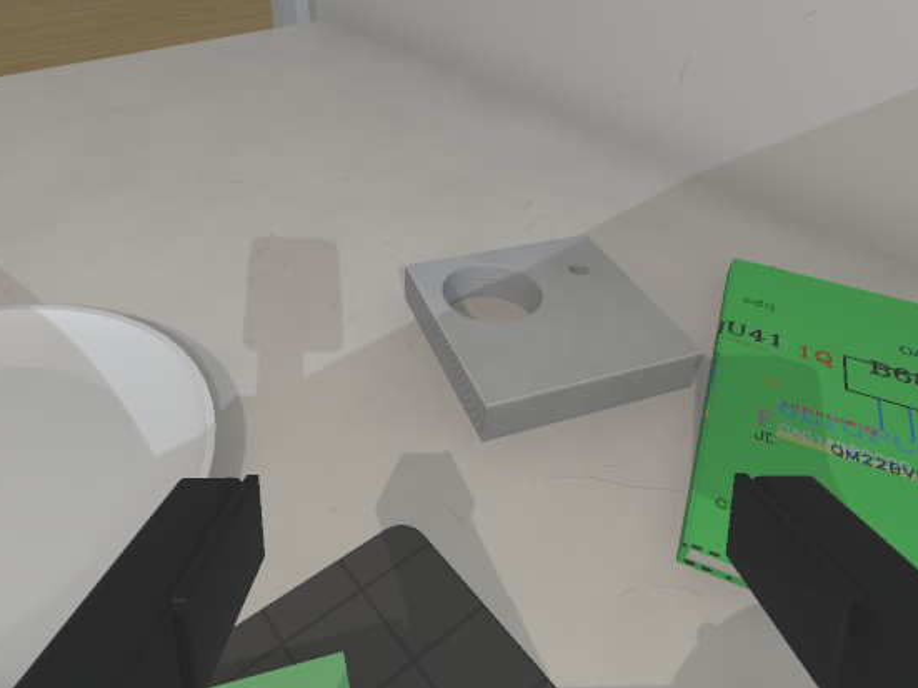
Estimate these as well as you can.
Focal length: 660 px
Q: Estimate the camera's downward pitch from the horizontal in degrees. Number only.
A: 41
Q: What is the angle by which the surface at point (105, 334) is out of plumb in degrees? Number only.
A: 64
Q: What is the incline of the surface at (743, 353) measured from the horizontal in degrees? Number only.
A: 0
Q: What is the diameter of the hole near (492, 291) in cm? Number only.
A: 4.3
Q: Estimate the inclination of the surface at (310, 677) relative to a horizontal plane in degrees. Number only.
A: 0
